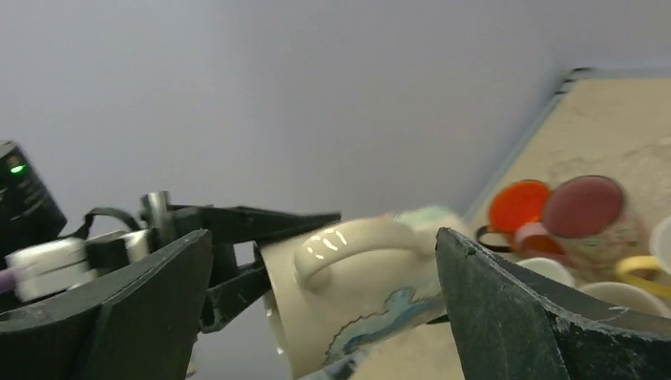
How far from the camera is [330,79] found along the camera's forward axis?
63.7 centimetres

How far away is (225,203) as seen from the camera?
0.62 metres

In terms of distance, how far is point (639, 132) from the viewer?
606 mm

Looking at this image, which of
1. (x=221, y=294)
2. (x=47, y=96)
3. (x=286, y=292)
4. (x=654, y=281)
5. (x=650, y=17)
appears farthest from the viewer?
(x=650, y=17)

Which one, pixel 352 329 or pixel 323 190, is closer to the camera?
pixel 352 329

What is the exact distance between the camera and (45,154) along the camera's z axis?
0.51m

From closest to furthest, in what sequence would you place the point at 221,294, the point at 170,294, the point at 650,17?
the point at 170,294, the point at 221,294, the point at 650,17

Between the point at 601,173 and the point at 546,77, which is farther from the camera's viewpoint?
the point at 546,77

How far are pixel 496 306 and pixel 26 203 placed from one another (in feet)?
0.74

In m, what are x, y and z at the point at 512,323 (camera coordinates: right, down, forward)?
(0.038, 0.029, 0.090)

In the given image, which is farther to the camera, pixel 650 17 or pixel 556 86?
pixel 556 86

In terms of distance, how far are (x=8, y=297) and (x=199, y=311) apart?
157mm

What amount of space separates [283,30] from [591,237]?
46.7 cm

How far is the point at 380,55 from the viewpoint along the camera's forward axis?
0.66 metres

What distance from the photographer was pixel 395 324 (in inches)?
10.17

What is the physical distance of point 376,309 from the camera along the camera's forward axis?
247mm

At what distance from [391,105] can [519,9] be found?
12.05 inches

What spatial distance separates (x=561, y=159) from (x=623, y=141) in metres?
0.09

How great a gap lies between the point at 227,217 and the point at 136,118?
1.284ft

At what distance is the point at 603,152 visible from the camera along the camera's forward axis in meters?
0.63

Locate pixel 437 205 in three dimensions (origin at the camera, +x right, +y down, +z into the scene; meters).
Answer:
(0.189, 0.029, 0.774)

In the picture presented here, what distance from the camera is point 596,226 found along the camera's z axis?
17.24 inches

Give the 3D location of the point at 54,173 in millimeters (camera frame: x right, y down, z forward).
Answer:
(-360, -21, 518)
